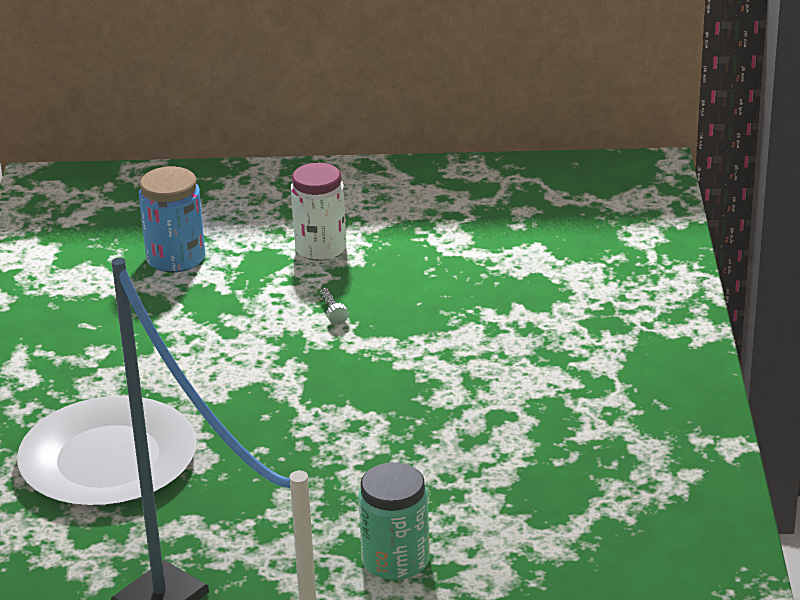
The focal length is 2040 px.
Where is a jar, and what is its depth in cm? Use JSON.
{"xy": [318, 211], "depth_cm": 285.5}
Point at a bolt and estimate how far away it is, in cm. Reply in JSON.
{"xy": [334, 309], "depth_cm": 275.3}
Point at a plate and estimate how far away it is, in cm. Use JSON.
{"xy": [103, 450], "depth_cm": 254.4}
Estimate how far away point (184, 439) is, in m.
2.542
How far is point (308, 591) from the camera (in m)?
2.094
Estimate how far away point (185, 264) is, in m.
2.883
